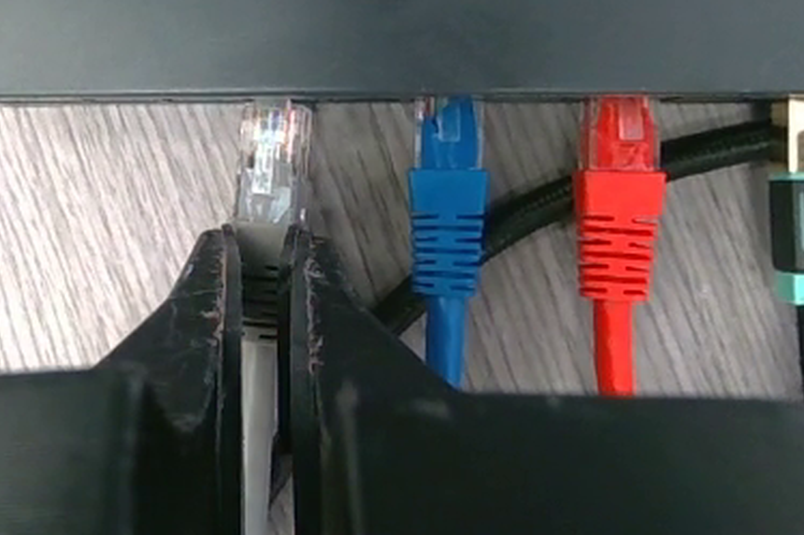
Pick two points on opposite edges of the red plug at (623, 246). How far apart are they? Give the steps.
Actual span: about 1.2 cm
Opposite edges: (579, 246), (652, 246)
Span in pixels = 652 - 579 = 73 px
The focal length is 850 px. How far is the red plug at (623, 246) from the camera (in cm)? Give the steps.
Distance from the camera = focal length * actual span / span in pixels = 850 * 1.2 / 73 = 14.0 cm
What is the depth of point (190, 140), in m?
0.16
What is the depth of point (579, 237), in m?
0.14
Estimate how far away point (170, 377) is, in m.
0.08
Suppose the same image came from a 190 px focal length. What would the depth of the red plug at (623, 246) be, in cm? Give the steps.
Distance from the camera = focal length * actual span / span in pixels = 190 * 1.2 / 73 = 3.1 cm
